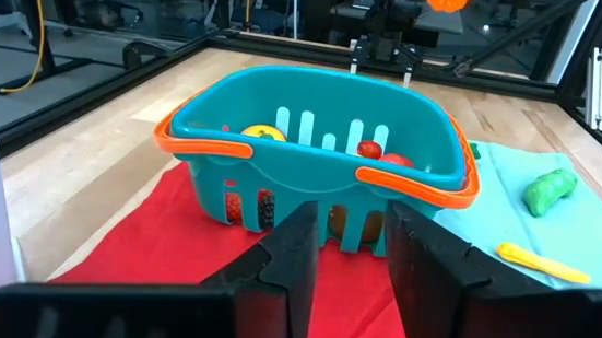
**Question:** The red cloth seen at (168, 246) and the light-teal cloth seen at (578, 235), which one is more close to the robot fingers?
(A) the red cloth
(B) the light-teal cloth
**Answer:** (A) the red cloth

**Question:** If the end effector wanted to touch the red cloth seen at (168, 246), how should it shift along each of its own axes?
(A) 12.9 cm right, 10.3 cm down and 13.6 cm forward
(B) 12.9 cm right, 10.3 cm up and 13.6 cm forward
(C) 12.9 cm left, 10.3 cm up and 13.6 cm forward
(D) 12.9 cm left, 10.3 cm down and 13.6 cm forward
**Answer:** (D) 12.9 cm left, 10.3 cm down and 13.6 cm forward

